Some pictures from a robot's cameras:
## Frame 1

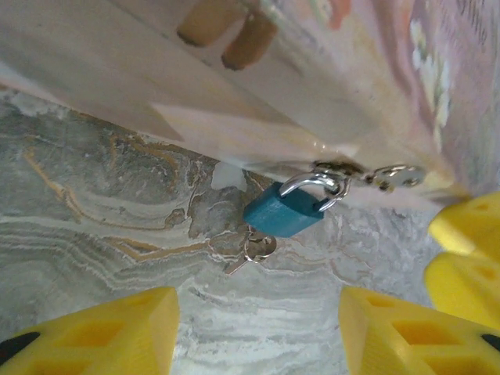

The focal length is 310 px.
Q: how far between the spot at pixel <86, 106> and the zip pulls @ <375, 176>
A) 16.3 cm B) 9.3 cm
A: B
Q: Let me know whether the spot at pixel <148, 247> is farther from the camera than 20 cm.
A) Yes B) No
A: B
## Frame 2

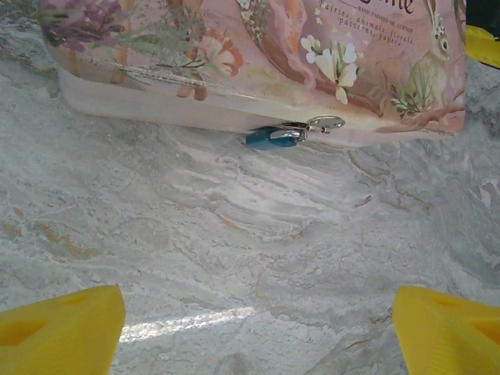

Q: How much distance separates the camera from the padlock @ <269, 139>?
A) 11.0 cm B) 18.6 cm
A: B
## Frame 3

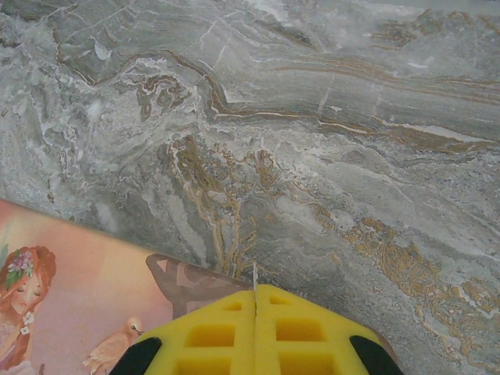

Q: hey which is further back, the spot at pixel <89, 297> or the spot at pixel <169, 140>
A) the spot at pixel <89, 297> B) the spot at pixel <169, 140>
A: B
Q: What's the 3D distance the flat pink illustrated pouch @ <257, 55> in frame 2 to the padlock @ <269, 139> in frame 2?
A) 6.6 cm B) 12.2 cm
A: A
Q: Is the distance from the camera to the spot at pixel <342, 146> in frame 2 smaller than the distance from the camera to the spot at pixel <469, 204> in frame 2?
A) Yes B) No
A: A
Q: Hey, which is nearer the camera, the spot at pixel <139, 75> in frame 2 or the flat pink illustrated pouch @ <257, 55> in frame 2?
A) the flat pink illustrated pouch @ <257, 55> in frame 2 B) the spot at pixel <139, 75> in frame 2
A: B
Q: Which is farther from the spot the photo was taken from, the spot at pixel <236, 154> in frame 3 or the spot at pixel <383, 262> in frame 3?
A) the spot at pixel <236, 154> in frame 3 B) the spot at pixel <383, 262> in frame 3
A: A
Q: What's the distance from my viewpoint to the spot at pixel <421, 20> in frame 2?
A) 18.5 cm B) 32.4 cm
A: A
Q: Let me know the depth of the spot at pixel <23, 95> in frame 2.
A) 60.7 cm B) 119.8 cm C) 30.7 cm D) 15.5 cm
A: D
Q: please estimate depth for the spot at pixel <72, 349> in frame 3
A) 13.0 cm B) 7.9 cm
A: A
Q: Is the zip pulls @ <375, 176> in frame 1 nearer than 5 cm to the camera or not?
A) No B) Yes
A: A
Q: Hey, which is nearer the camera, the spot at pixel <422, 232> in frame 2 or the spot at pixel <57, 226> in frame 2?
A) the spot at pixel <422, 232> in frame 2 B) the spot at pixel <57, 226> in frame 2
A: B
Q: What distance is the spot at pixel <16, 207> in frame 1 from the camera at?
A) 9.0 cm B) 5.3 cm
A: A
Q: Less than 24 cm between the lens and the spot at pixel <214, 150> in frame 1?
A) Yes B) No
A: A
